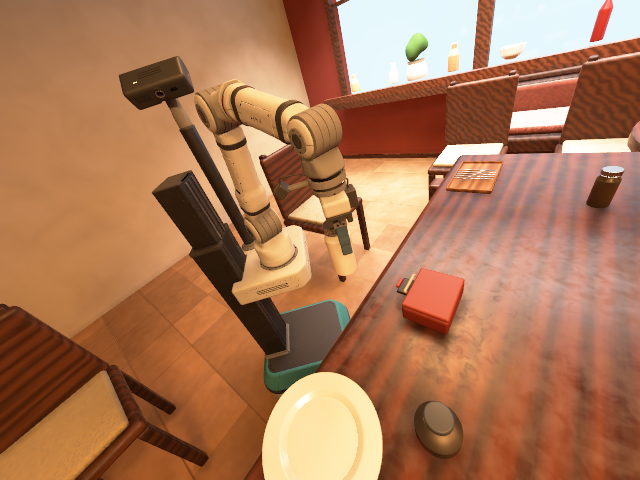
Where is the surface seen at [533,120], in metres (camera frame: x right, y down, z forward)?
(1.642, -0.919, 1.871)

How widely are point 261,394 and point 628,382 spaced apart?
4.740 feet

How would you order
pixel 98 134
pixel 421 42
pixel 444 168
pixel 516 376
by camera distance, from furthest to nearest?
pixel 421 42 → pixel 98 134 → pixel 444 168 → pixel 516 376

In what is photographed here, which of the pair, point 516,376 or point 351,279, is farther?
point 351,279

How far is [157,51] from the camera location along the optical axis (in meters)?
2.332

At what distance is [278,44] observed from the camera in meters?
3.308

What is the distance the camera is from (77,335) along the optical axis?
225.8 centimetres

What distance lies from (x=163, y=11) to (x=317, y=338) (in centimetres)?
323.2

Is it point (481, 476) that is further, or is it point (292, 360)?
point (292, 360)

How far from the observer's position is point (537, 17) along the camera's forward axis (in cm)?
214.8

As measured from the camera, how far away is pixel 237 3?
2.802 m

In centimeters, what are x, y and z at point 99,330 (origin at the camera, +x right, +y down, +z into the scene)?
(-202.2, 83.0, 223.1)

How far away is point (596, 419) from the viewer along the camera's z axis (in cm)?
44.2

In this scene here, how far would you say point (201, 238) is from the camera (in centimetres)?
83.6

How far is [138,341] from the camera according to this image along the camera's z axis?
198.7cm

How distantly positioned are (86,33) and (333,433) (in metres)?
3.177

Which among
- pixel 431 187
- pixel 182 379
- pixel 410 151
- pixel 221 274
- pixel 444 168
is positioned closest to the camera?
pixel 221 274

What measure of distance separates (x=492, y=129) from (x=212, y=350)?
8.622 ft

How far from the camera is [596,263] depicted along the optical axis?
26.58 inches

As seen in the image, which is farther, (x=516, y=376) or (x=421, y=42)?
(x=421, y=42)

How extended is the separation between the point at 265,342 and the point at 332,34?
3.572 meters

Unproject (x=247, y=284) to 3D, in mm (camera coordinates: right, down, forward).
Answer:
(-272, 167, 914)

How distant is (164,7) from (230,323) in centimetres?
298.8
